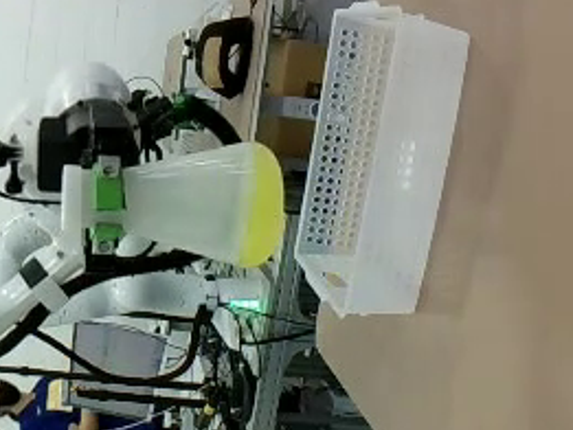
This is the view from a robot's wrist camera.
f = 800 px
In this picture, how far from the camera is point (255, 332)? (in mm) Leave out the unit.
1965
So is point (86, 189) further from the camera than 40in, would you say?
No.
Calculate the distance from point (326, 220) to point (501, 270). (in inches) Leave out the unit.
13.7
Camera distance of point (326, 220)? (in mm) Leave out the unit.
927
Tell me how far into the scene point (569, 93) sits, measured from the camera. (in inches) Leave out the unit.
21.1
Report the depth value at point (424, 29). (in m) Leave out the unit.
0.676
